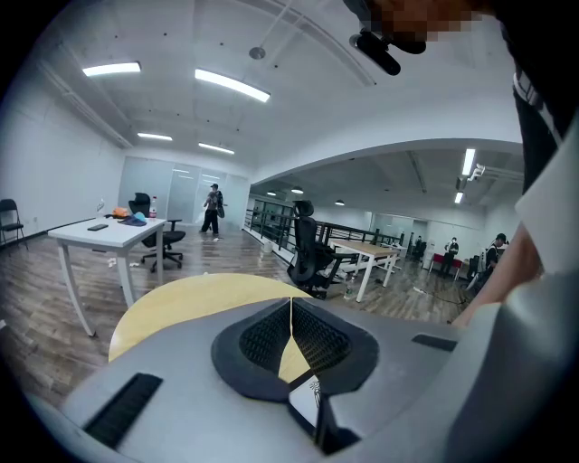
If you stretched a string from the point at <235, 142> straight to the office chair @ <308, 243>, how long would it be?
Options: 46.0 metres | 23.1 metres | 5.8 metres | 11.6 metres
5.8 metres
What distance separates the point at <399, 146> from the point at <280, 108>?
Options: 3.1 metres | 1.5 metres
3.1 metres
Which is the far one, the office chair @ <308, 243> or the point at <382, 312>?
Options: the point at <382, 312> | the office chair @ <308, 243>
the point at <382, 312>
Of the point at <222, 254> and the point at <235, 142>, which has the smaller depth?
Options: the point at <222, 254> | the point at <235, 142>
the point at <222, 254>
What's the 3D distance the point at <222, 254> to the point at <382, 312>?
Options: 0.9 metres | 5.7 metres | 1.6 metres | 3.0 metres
3.0 metres
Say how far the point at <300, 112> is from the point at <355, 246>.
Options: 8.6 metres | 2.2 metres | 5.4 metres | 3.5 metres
3.5 metres
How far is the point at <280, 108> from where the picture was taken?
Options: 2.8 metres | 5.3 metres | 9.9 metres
2.8 metres
